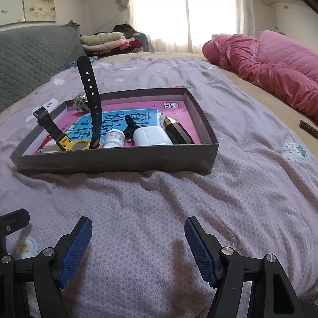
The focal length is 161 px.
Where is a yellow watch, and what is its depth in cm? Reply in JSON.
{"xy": [76, 145], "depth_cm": 20.5}
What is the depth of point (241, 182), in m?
0.157
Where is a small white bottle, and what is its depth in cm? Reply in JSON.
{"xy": [114, 138], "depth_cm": 18.9}
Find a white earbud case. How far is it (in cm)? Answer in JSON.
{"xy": [151, 136], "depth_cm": 19.0}
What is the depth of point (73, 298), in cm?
10.2
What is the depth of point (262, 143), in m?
0.211
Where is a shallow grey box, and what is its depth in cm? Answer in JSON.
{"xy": [116, 161], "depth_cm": 18.1}
